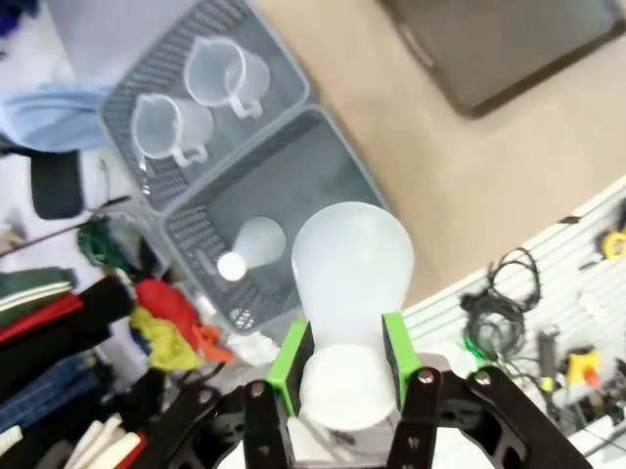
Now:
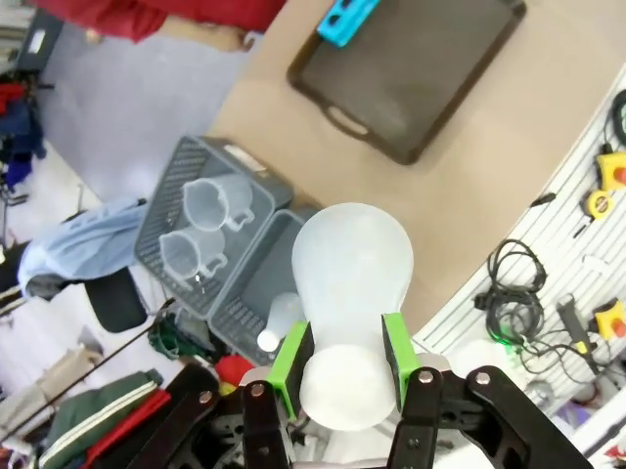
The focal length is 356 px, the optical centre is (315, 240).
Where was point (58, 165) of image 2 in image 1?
[46, 30]
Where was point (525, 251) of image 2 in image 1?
[530, 265]
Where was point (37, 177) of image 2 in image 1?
[22, 37]
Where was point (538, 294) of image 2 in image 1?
[525, 314]
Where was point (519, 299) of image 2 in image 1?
[506, 313]
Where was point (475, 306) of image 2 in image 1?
[461, 305]
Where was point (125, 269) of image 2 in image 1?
[77, 153]
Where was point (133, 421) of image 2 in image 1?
[35, 321]
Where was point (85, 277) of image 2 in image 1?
[34, 148]
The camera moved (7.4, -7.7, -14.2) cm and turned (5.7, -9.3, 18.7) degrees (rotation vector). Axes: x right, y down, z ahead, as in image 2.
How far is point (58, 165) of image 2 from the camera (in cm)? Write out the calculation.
In image 1: (46, 30)
Lens distortion: too large to triangulate
Estimated depth ≈ 212.1 cm
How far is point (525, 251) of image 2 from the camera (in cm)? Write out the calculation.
In image 1: (530, 265)
Lens distortion: too large to triangulate
Estimated depth ≈ 70.9 cm
